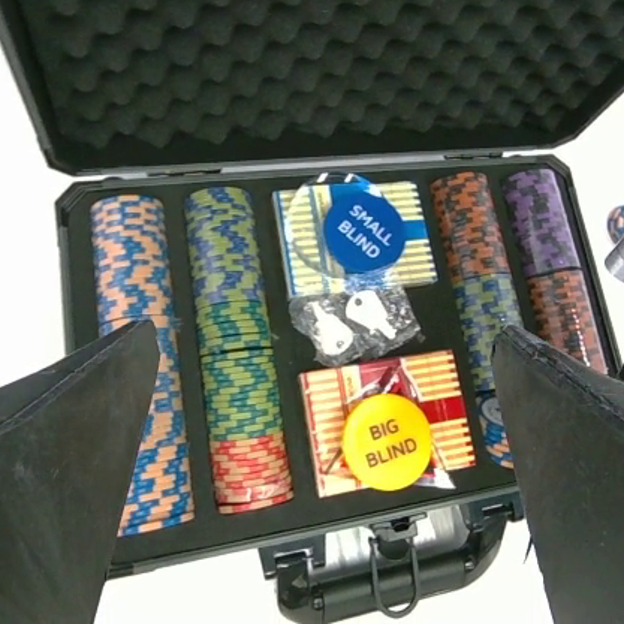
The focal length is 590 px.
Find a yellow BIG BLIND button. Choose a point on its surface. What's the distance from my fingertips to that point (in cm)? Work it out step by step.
Where the fingertips would meet: at (321, 341), depth ≈ 14.9 cm
Yellow BIG BLIND button: at (386, 451), depth ≈ 30.2 cm
Ahead = object depth - fingertip depth = 30.2 - 14.9 = 15.3 cm
Right of the fingertips ≈ 3.5 cm
Down from the fingertips ≈ 7.7 cm
Straight-line distance = sqrt(ahead^2 + right^2 + down^2) = sqrt(15.3^2 + 3.5^2 + 7.7^2) = 17.5 cm
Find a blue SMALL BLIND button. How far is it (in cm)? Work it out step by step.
Location: (355, 222)
Edges: (335, 200), (390, 264)
Size in pixels = sqrt((390 - 335)^2 + (264 - 200)^2) = 84 px
Real size ≈ 4.8 cm
Depth = focal length * real size / size in pixels = 590 * 4.8 / 84 = 33.7 cm
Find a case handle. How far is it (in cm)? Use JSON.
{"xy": [392, 579], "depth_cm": 33.4}
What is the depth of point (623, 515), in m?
0.08
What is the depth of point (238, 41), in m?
0.28
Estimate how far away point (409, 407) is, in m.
0.31
